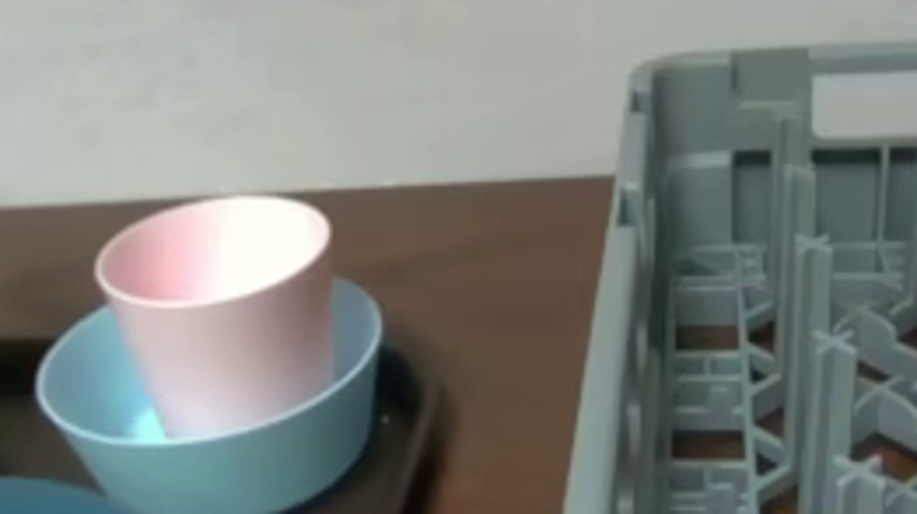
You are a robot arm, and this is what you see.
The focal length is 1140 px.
> Which way should someone move the pink cup so it appears centred left-to-right in the photo, with the camera unchanged?
Right.
> Does the pink cup have a width above 200 mm?
No.
> Considering only horizontal position, should the light blue bowl at (x=232, y=477) be moved right or left to be centred in the frame?
Right.
> Considering only the image's vertical axis, to reach the light blue bowl at (x=232, y=477), which way does the pink cup need to move?
Down.
